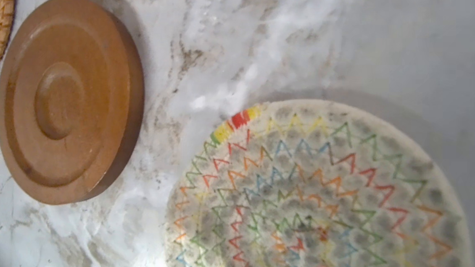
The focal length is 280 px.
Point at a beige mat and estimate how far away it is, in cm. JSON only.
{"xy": [317, 244], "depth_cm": 10.0}
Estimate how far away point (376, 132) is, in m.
0.091
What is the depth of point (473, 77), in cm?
9.0
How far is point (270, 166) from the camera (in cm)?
10.6
